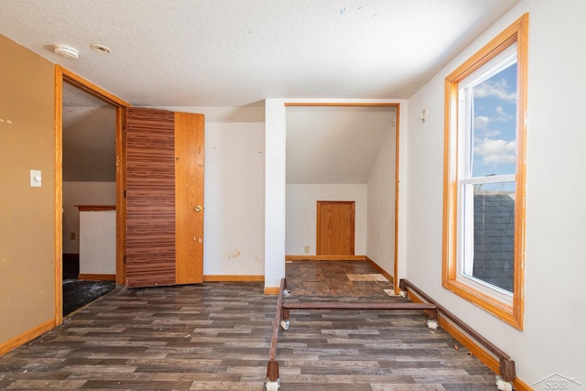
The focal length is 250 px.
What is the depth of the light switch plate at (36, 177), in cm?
194.6
